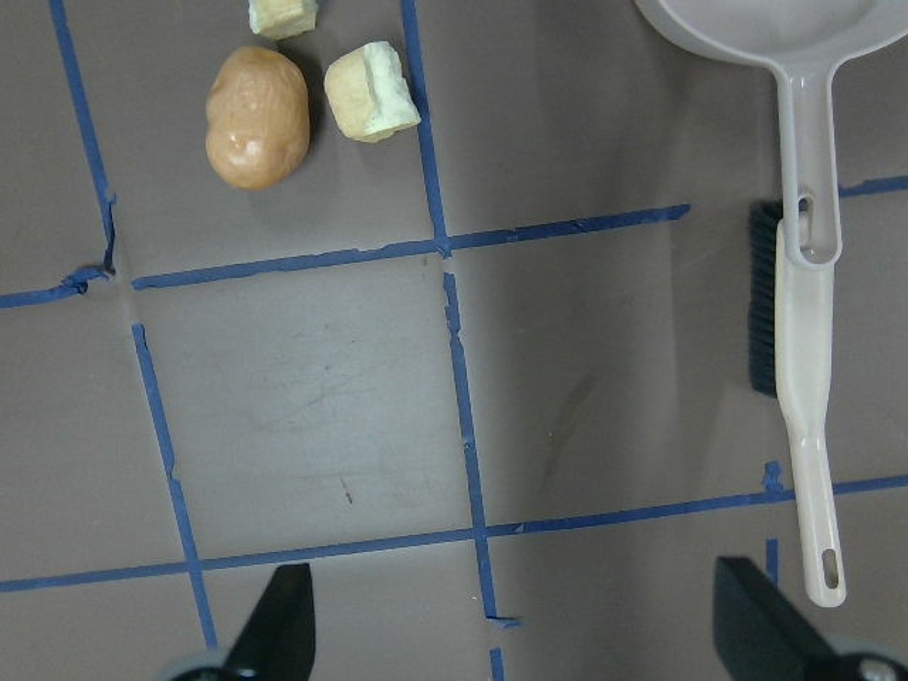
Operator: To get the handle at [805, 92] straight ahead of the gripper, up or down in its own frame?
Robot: up
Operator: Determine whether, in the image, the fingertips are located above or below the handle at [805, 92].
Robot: below
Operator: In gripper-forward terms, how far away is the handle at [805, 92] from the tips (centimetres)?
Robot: 26.7
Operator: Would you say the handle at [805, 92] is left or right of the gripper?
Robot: right
